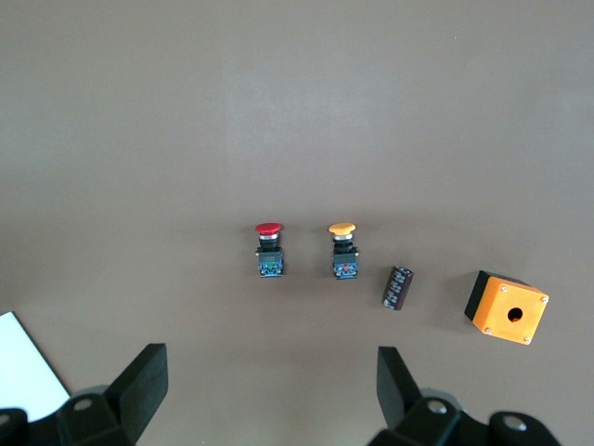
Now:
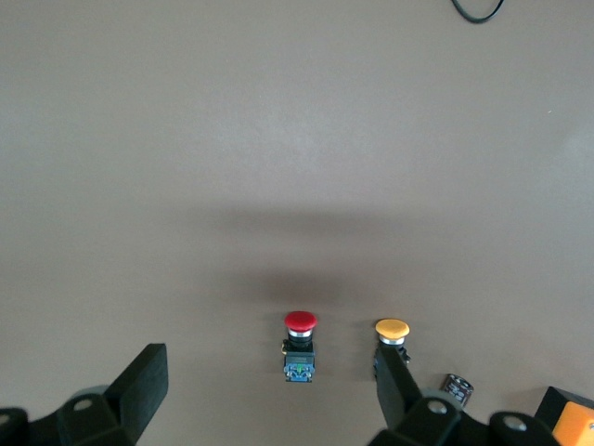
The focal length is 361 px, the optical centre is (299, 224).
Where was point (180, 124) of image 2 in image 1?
[159, 79]
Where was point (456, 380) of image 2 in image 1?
[399, 269]
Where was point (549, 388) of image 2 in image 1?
[480, 272]
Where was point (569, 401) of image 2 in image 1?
[491, 276]
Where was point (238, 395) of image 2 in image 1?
[227, 296]
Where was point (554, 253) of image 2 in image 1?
[472, 157]
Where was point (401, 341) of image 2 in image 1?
[350, 237]
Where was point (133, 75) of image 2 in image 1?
[119, 44]
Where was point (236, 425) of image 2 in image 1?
[228, 320]
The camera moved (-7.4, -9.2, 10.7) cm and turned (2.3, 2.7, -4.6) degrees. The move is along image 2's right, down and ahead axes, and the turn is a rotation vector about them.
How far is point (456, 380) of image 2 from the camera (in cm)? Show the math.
Match in image 1: (399, 269)
Lens distortion: small
Without the rotation = (399, 269) rotated by (-2.3, -2.7, 4.6) degrees = (377, 290)
Disparity in y = 290 - 380 = -90 px
Pixels from centre = 290 - 224 = 66 px
Depth = (focal length * move down - pixels from centre * move ahead) / disparity = (361 * (-9.2) - 66 * 10.7) / (-90) = (-3321.2 - 706.2) / (-90) = -4027.4 / (-90) = 44.7 cm
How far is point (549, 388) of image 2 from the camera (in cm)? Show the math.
Match in image 1: (480, 272)
Lens distortion: small
Without the rotation = (480, 272) rotated by (-2.3, -2.7, 4.6) degrees = (455, 299)
Disparity in x = 455 - 549 = -94 px
Pixels from centre = 455 - 299 = 156 px
Depth = (focal length * move right - pixels from centre * move ahead) / disparity = (361 * (-7.4) - 156 * 10.7) / (-94) = (-2671.4 - 1669.2) / (-94) = -4340.6 / (-94) = 46.2 cm
